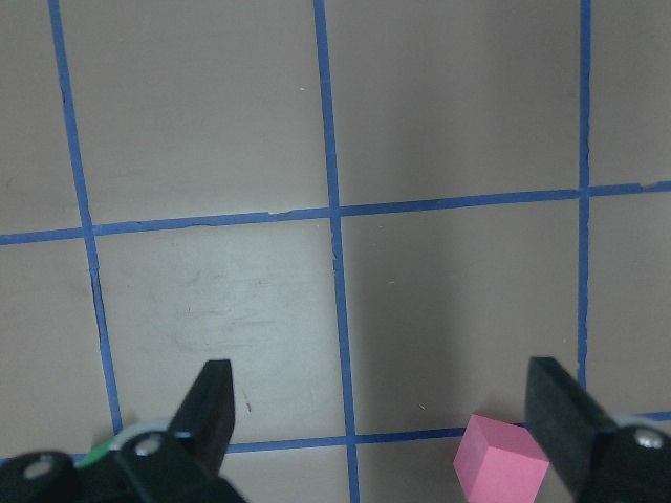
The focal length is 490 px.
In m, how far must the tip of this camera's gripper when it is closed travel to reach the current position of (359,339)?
0.336

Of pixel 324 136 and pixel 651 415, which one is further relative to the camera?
pixel 651 415

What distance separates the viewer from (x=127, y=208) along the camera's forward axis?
469mm

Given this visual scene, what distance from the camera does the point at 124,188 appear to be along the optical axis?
465 millimetres

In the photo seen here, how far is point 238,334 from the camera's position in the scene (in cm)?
49.0

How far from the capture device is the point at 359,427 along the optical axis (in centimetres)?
50.6

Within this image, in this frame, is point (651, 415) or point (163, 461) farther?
point (651, 415)

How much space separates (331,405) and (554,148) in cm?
33.3

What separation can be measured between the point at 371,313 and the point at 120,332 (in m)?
0.252

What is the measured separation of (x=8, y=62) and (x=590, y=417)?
53.7 centimetres

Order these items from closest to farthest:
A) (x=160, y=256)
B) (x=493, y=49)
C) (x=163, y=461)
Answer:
(x=163, y=461) → (x=493, y=49) → (x=160, y=256)

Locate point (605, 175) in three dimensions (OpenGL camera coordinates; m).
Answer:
(0.249, 0.071, -0.466)

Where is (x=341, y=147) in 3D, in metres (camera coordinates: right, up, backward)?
(-0.003, 0.096, -0.460)

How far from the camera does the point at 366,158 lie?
1.517 feet

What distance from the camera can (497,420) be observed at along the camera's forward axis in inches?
19.92

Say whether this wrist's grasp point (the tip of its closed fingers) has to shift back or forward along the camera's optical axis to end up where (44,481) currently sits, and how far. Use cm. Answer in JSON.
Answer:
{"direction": "back", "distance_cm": 7.1}

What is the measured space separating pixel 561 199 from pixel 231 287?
33.0 cm

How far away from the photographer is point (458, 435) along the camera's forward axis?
508mm

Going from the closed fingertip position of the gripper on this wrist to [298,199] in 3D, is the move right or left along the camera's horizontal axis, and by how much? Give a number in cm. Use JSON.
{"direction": "left", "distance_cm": 5.5}

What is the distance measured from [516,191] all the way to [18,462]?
44.9 cm

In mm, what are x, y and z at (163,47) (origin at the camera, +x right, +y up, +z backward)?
(-165, 184, -445)

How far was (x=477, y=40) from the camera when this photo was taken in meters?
0.445

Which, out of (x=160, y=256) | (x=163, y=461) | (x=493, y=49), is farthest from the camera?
(x=160, y=256)

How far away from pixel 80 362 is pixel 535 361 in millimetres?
484

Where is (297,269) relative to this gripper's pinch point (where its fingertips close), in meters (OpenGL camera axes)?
(-0.057, 0.019, -0.320)

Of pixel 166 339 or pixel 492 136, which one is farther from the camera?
pixel 166 339

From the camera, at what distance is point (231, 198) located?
1.535 ft
